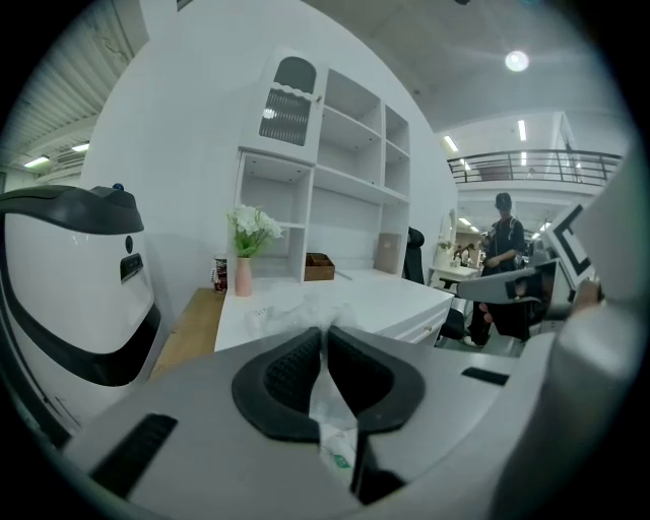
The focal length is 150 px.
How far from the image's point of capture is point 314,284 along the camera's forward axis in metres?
0.650

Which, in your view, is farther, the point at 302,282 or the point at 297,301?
the point at 302,282

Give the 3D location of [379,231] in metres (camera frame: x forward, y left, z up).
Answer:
(1.110, -0.420, 0.201)

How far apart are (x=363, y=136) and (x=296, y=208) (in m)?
0.569

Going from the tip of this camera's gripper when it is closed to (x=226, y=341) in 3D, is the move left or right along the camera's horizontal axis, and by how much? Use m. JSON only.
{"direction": "left", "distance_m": 0.195}

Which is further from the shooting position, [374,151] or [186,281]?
[374,151]

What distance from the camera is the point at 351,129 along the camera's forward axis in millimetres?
660

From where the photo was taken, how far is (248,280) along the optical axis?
46.6 centimetres

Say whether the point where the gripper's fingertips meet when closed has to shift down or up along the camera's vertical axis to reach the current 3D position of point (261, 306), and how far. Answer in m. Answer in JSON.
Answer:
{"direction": "down", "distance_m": 0.086}

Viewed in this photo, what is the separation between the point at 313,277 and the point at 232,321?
425 mm

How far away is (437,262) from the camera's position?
5.398 ft

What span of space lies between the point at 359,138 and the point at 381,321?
3.040ft

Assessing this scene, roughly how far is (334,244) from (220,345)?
79.8 cm

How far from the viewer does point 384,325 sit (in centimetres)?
37.1

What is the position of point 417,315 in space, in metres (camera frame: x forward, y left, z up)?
(0.451, -0.317, -0.195)

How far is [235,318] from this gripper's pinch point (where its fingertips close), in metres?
0.326

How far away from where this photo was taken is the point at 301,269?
61.9 centimetres

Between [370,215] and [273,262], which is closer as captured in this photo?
[273,262]

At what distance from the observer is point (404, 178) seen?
87.9 cm

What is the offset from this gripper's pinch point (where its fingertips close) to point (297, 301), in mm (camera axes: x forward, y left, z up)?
(361, 92, -85)

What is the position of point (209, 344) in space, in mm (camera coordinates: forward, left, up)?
(301, 286, -220)

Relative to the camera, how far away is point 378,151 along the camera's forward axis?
723mm

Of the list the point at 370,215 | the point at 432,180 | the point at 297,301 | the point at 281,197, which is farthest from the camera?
the point at 432,180

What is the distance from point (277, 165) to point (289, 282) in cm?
47.6

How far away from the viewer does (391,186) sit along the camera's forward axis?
97.5 centimetres

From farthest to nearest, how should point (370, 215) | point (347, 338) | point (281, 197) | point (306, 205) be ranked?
1. point (370, 215)
2. point (281, 197)
3. point (306, 205)
4. point (347, 338)

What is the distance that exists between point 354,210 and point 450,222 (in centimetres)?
185.4
